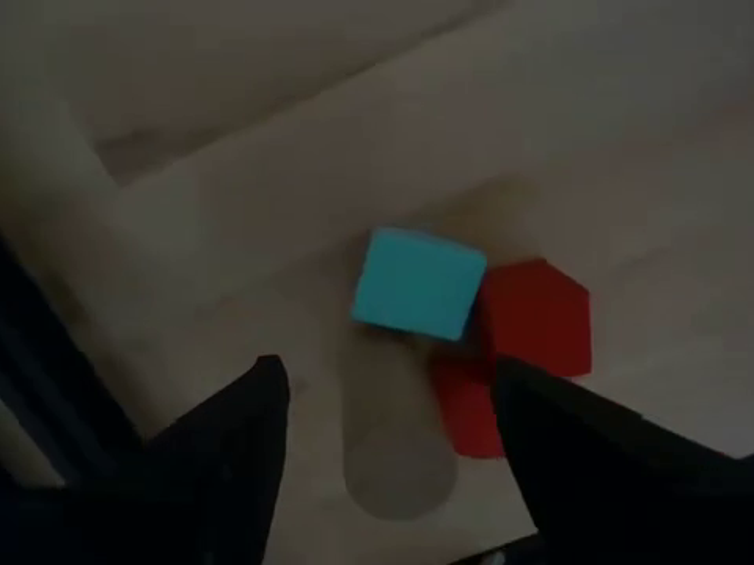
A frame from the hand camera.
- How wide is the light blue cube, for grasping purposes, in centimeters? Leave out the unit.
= 3.5
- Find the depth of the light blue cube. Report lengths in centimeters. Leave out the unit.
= 15.6
